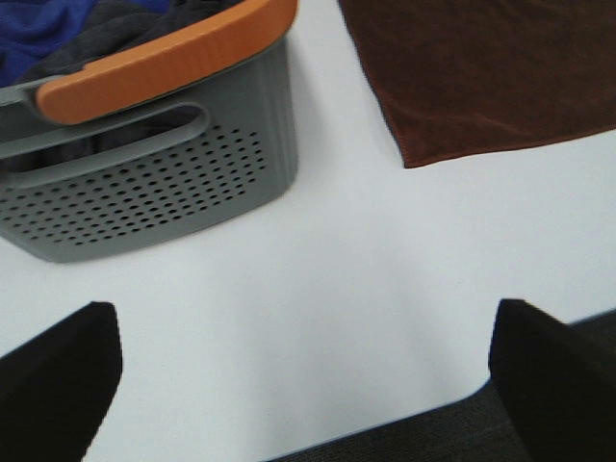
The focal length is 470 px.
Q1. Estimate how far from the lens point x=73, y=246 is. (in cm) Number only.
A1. 35.2

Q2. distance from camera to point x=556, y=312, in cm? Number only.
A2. 34.4

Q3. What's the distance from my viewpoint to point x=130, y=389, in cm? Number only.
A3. 33.7

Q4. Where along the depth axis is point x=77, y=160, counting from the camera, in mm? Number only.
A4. 270

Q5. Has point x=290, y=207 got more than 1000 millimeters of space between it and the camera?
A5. Nope

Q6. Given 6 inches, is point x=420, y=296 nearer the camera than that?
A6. Nope

